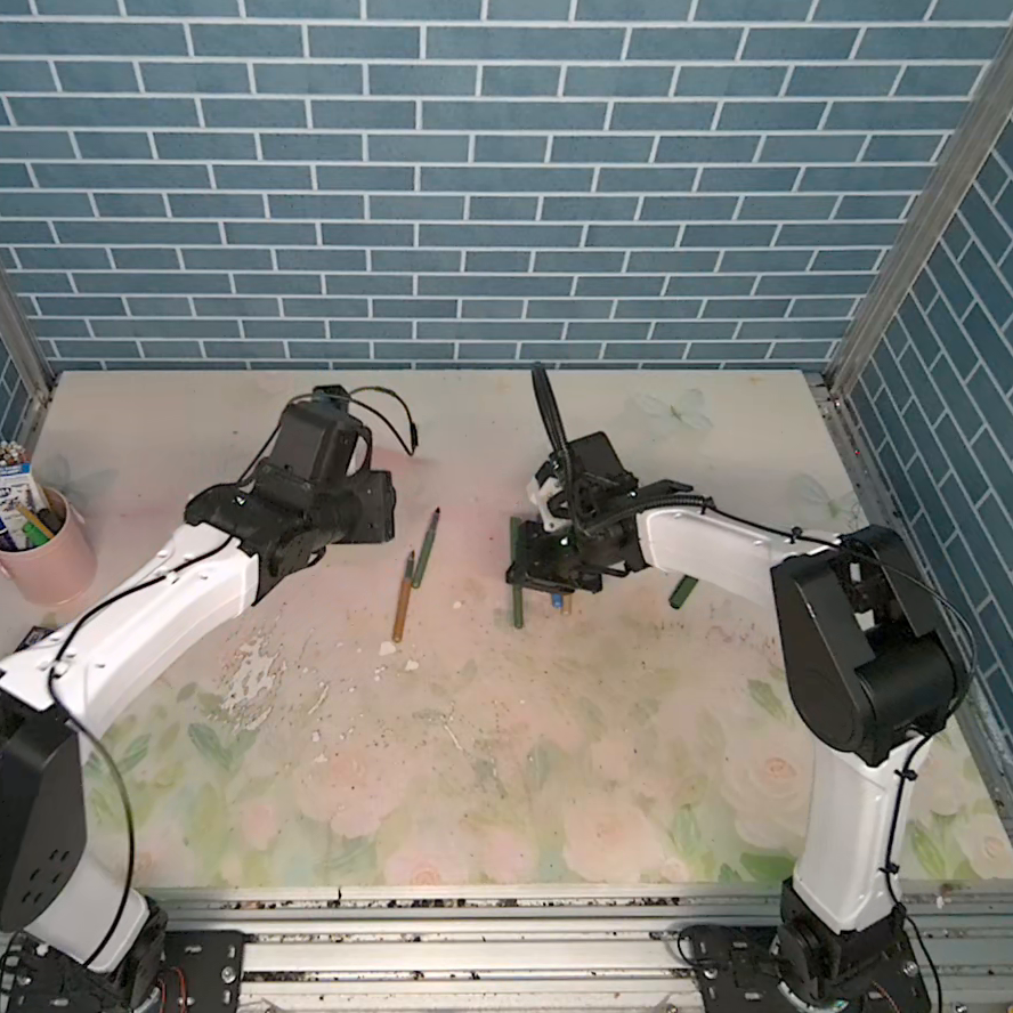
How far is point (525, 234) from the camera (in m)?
1.074
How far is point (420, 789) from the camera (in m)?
0.866
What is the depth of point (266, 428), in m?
1.180
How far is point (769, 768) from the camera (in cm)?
87.8
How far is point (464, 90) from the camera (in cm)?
93.3
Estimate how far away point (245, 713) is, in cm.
91.7
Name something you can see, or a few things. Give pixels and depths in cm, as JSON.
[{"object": "box in pen cup", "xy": [15, 499], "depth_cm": 89.1}, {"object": "aluminium rail frame", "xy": [365, 1004], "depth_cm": 74.4}, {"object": "pink pen holder cup", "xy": [56, 570], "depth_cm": 95.1}]
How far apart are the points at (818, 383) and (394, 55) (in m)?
0.802
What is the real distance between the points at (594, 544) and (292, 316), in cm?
61.1
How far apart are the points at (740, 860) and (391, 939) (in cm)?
34.8
